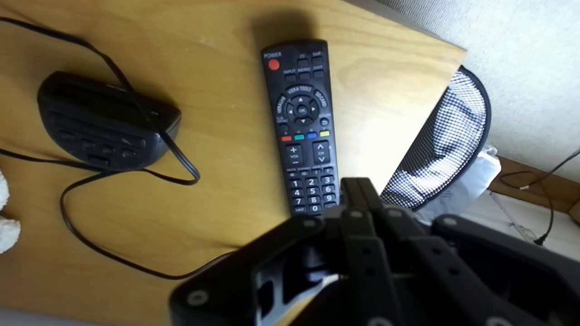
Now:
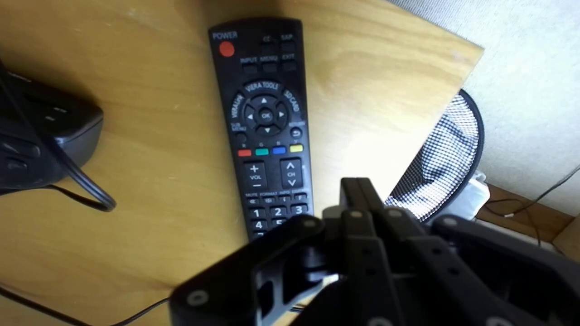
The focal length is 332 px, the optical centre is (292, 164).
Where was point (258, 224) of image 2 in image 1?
[296, 192]
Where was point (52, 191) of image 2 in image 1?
[143, 172]
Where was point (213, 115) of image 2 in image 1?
[261, 111]
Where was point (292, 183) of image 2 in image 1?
[321, 159]
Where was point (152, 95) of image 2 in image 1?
[216, 98]
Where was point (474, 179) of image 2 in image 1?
[485, 153]
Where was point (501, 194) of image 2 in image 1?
[516, 166]
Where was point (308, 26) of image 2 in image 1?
[331, 42]
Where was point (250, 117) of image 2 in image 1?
[290, 112]
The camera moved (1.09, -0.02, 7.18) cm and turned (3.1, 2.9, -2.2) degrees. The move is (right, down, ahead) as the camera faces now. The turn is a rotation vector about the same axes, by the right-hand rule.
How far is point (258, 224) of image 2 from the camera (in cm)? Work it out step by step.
Same point in image 1: (296, 192)
Lens distortion: small
Without the rotation = (296, 192) rotated by (-3.1, -2.9, 2.2) degrees = (278, 210)
Parallax in x = 278 − 258 = 20 px
Pixels from centre = 278 − 292 = -14 px
Depth = (focal length × move right − pixels from centre × move ahead) / parallax = (332 × 1.09 − (-14) × 7.18) / 20 = (361.88 − (-100.52)) / 20 = 462.4 / 20 = 23.1 cm
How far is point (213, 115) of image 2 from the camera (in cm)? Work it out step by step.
Same point in image 1: (261, 111)
Lens distortion: small
Without the rotation = (261, 111) rotated by (-3.1, -2.9, 2.2) degrees = (246, 128)
Parallax in x = 246 − 213 = 33 px
Pixels from centre = 246 − 292 = -46 px
Depth = (focal length × move right − pixels from centre × move ahead) / parallax = (332 × 1.09 − (-46) × 7.18) / 33 = (361.88 − (-330.28)) / 33 = 692.16 / 33 = 21.0 cm
